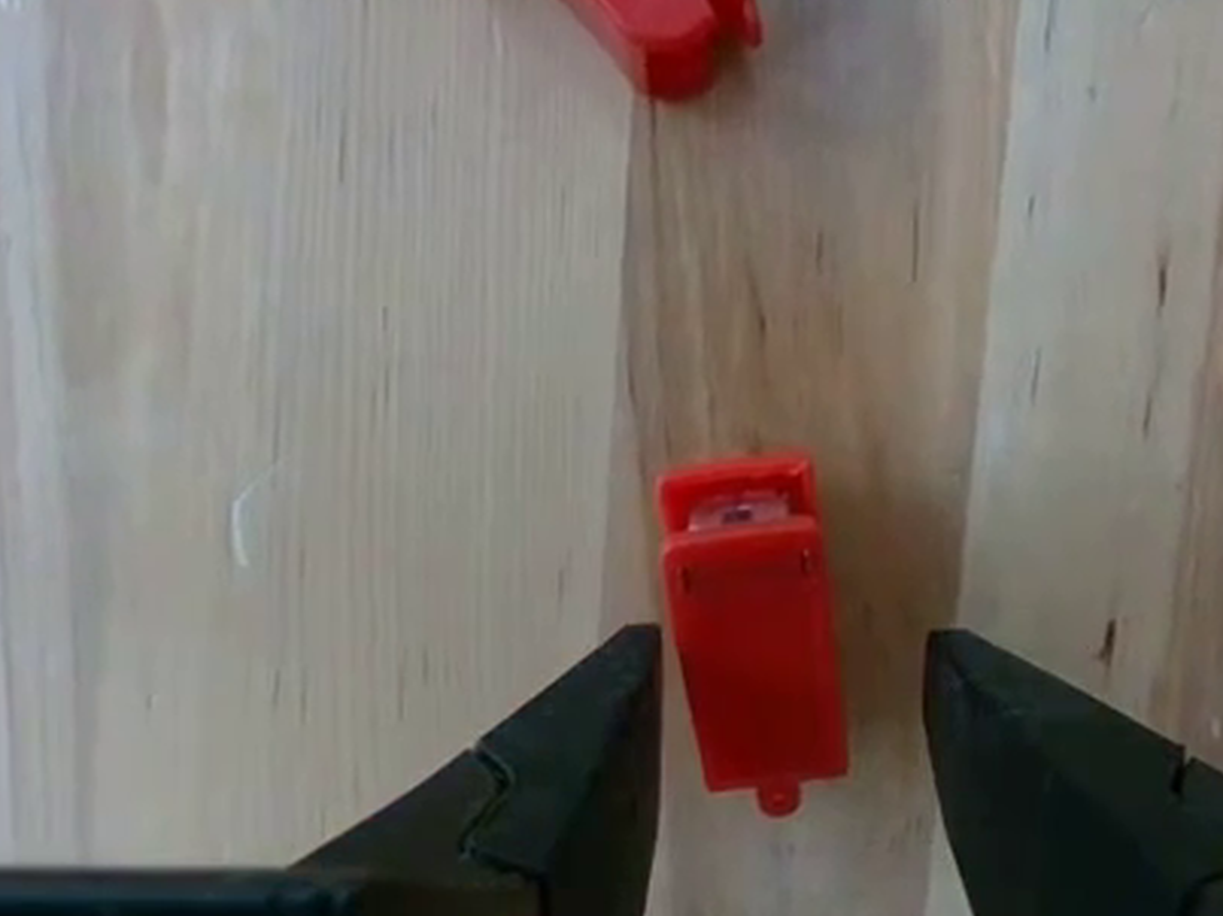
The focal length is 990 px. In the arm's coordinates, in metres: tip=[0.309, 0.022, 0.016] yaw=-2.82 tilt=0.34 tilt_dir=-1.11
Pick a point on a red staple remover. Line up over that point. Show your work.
Red staple remover: pixel (745, 568)
Going straight down, the gripper lands at: (798, 693)
Gap right in the image: about -0.006 m
Gap up in the image: about 0.015 m
Image right, in the arm's axes = (cos(yaw), sin(yaw)) = (cos(-2.82), sin(-2.82)) = (-0.949, -0.316)
Image up, in the arm's axes = (-sin(yaw), cos(yaw)) = (0.316, -0.949)
Move = gap right * image right + gap up * image up = -0.006 * (-0.949, -0.316) + 0.015 * (0.316, -0.949) = (0.010, -0.012) m
Goal = tip + move = (0.309, 0.022) + (0.010, -0.012) = (0.319, 0.010) m
Length of the move = sqrt(0.010^2 + (-0.012)^2) = 0.016 m
Lined up before moving (within 0.02 m)? 0.016 < 0.02, so yes
